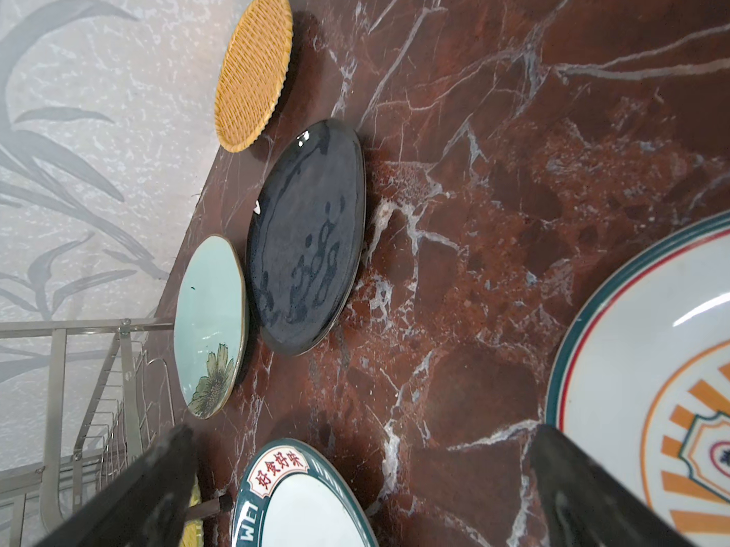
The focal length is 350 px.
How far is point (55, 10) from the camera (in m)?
0.38
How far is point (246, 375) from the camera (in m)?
0.38
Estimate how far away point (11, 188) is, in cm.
45.1
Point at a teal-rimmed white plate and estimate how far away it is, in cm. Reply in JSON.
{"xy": [298, 507], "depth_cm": 27.9}
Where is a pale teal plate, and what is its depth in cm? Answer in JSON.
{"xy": [212, 323], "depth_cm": 43.6}
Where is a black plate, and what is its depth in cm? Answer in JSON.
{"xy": [308, 222], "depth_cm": 31.7}
